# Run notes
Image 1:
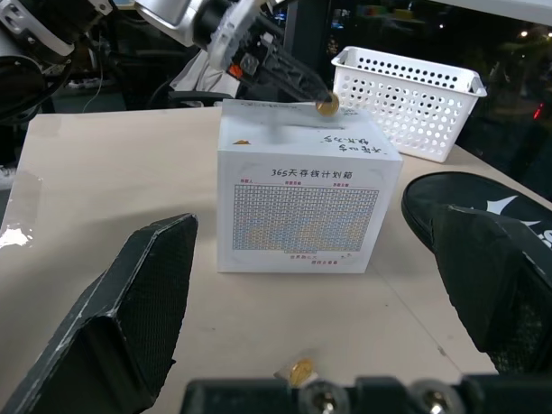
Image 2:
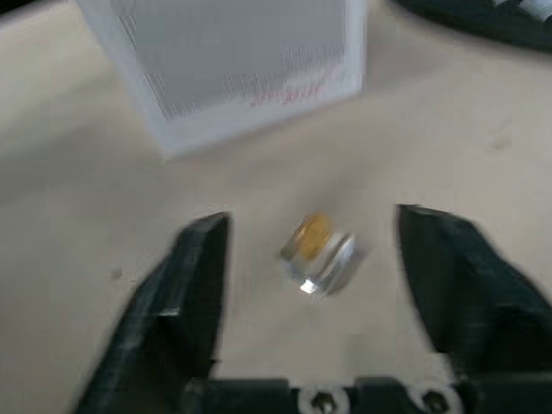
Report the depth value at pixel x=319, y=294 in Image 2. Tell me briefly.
I'd say 175 mm.

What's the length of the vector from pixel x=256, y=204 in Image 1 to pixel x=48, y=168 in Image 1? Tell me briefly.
Somewhere around 365 mm.

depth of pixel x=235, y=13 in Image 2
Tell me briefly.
Depth: 202 mm.

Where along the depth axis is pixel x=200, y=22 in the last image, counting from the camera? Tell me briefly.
199 mm.

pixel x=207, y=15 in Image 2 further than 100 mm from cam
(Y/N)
Y.

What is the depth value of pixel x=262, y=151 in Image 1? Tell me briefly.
299 mm or so.

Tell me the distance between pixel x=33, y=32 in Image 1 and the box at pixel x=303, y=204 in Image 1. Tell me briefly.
Approximately 253 mm.

